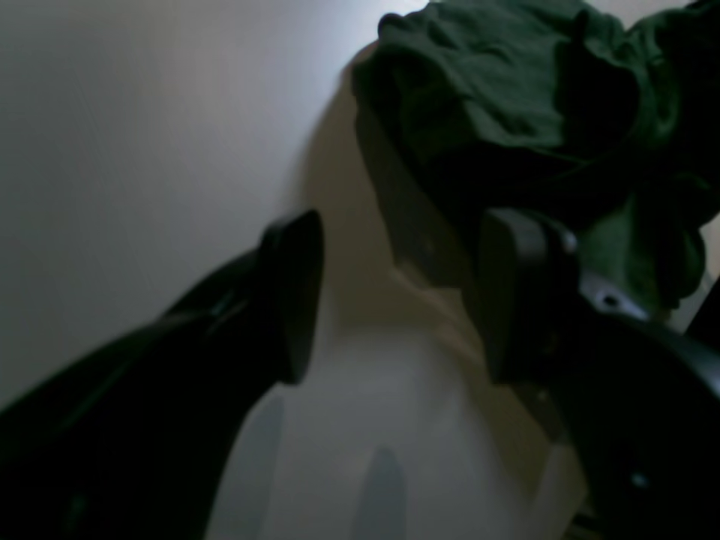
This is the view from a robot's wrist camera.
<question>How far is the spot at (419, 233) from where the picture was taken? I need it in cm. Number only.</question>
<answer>19.7</answer>
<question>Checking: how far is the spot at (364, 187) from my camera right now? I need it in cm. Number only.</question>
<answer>19.1</answer>
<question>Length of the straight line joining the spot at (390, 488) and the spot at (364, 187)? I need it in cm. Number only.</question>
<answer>13.0</answer>
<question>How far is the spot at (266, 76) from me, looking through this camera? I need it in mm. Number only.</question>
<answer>184</answer>
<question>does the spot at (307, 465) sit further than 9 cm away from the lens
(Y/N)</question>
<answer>Y</answer>
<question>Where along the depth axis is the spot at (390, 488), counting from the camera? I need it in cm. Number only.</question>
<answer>16.3</answer>
